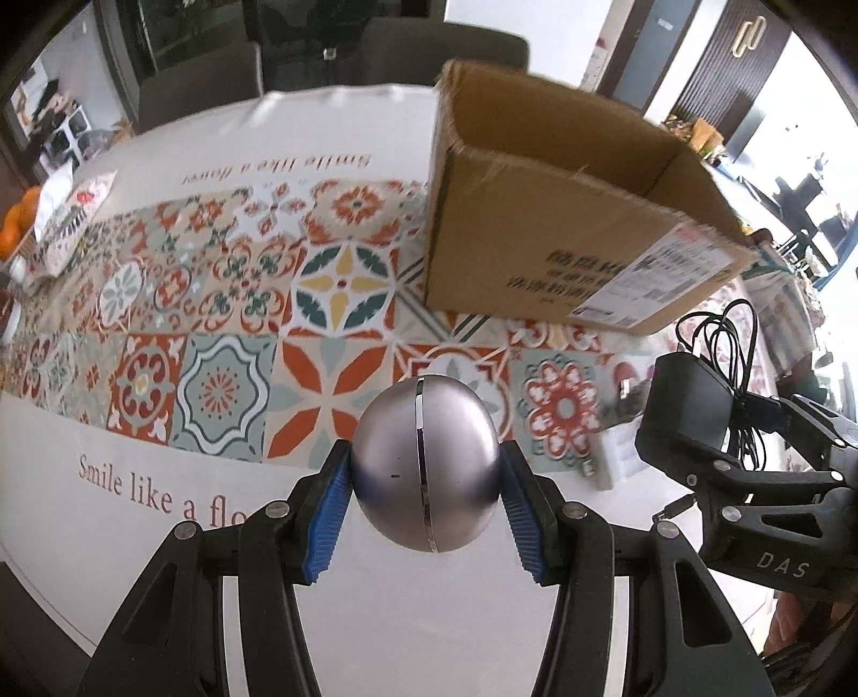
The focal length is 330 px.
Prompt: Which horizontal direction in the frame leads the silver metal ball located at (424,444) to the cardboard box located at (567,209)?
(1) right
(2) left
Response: 1

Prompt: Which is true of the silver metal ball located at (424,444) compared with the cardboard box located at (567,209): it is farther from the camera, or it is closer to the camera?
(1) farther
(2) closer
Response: 2

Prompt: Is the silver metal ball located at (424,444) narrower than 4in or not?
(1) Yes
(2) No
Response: 1

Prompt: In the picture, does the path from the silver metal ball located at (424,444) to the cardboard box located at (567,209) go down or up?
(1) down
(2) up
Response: 2

